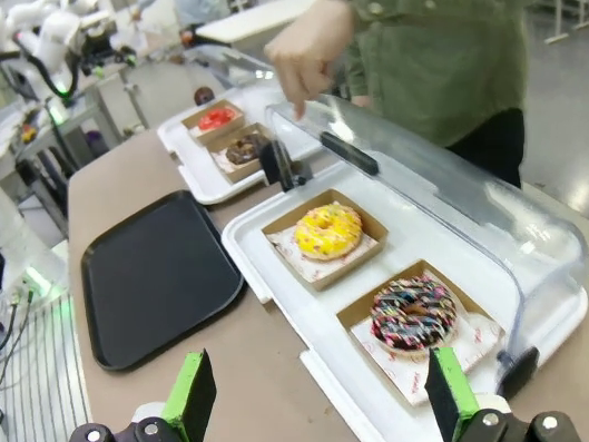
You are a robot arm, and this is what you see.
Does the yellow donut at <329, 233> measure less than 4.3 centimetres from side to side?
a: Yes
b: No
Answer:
b
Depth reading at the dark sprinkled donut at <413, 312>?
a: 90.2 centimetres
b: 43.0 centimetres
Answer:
b
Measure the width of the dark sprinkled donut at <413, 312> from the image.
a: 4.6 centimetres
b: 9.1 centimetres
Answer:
b
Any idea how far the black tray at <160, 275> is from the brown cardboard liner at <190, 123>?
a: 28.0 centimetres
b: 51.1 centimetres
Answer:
b
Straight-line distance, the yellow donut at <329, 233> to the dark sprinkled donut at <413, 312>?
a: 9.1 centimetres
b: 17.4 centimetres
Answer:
b
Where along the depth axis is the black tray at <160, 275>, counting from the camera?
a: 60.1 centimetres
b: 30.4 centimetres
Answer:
a
